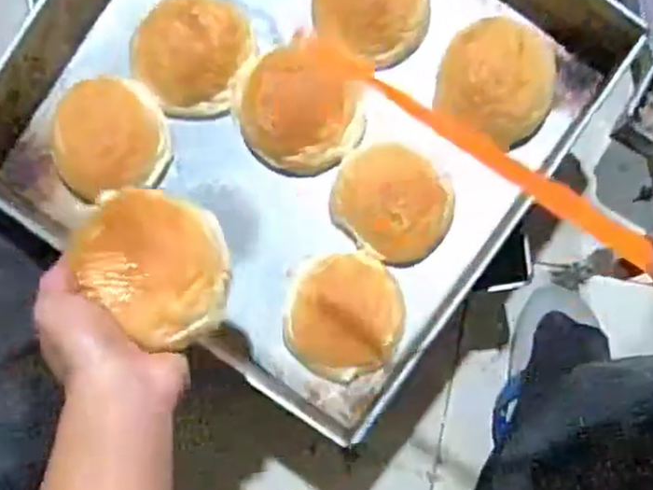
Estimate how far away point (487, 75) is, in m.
0.596
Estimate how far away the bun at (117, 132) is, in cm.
62.0
